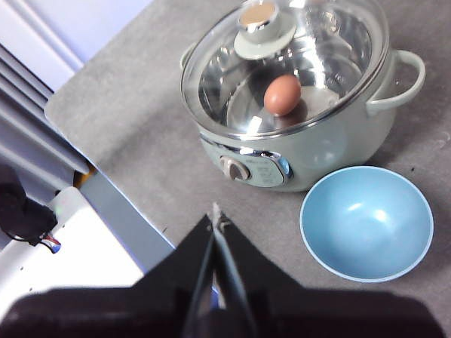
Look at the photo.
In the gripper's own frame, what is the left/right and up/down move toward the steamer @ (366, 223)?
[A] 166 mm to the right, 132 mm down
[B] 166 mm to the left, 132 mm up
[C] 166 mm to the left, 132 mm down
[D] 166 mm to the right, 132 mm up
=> [A]
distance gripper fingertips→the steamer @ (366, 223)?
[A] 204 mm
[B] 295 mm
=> [B]
